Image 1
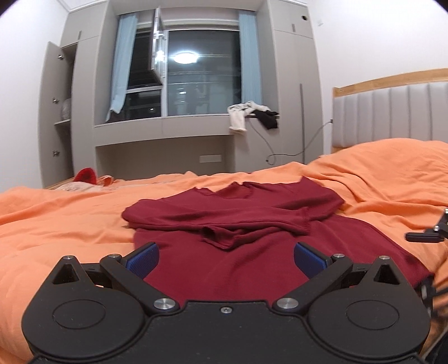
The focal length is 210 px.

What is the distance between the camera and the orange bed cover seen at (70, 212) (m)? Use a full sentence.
The orange bed cover seen at (70, 212) has a depth from the camera of 0.46 meters.
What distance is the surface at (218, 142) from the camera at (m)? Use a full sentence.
The picture puts the surface at (218, 142) at a depth of 2.53 meters.
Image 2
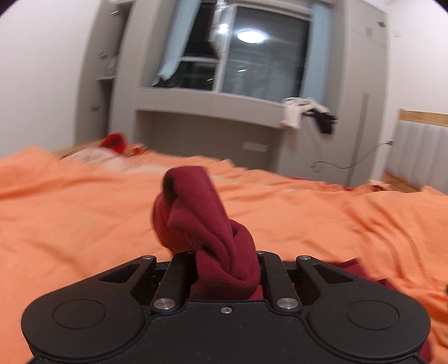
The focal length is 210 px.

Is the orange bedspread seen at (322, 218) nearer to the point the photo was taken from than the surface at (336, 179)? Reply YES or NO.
YES
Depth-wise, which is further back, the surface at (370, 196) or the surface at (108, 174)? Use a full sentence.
Of the surface at (370, 196) and the surface at (108, 174), the one with the larger depth is the surface at (370, 196).
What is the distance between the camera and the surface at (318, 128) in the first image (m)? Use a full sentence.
The estimated depth of the surface at (318, 128) in the first image from the camera is 2.13 meters.
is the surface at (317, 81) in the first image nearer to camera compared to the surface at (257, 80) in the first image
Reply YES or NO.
YES
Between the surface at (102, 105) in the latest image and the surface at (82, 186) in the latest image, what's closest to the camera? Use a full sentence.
Of the surface at (102, 105) in the latest image and the surface at (82, 186) in the latest image, the lower depth value goes to the surface at (82, 186) in the latest image.
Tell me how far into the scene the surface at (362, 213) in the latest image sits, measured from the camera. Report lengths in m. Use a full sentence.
By my estimate, the surface at (362, 213) in the latest image is 0.52 meters from the camera.
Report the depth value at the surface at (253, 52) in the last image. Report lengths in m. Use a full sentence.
The surface at (253, 52) in the last image has a depth from the camera of 2.22 meters.
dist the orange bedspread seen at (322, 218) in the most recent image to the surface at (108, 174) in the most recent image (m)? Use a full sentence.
The distance separating the orange bedspread seen at (322, 218) in the most recent image and the surface at (108, 174) in the most recent image is roughly 0.64 meters.
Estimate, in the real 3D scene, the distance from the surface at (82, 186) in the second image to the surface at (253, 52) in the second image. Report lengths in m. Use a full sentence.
The surface at (253, 52) in the second image lies at a distance from the surface at (82, 186) in the second image of about 2.60 meters.
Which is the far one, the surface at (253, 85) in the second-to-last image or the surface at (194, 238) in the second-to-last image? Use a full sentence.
Of the surface at (253, 85) in the second-to-last image and the surface at (194, 238) in the second-to-last image, the more remote from the camera is the surface at (253, 85) in the second-to-last image.
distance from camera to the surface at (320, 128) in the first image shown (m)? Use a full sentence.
The estimated depth of the surface at (320, 128) in the first image shown from the camera is 2.13 meters.
